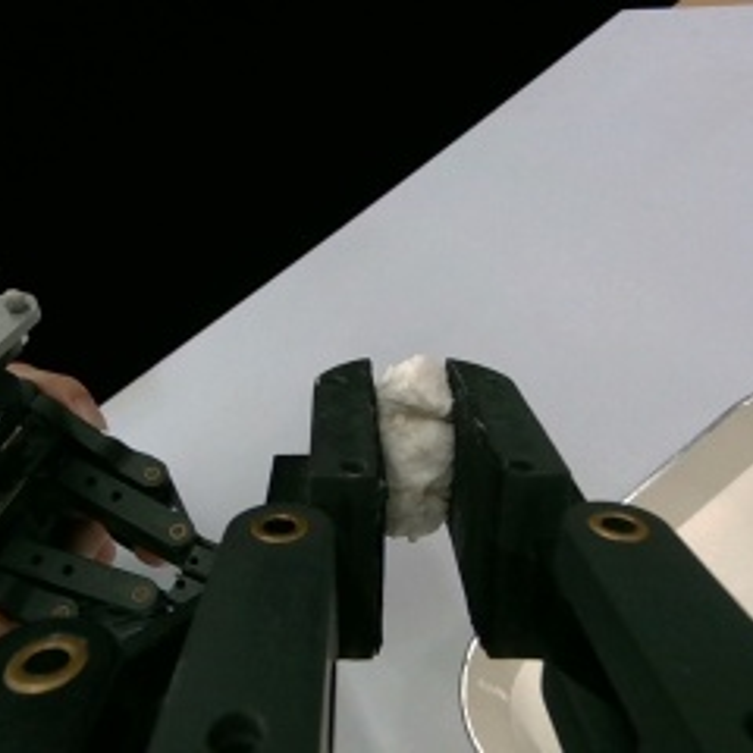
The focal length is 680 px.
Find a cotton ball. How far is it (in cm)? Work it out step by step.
Location: (412, 390)
Opposite edges: (411, 359), (423, 534)
Size in the image = sqrt((423 - 411)^2 + (534 - 359)^2) = 175 px
True size ≈ 2.6 cm
Distance = focal length * true size / size in the image = 680 * 2.6 / 175 = 10.1 cm
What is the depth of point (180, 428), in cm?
41.5
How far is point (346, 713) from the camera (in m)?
0.221
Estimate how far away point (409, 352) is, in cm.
34.6
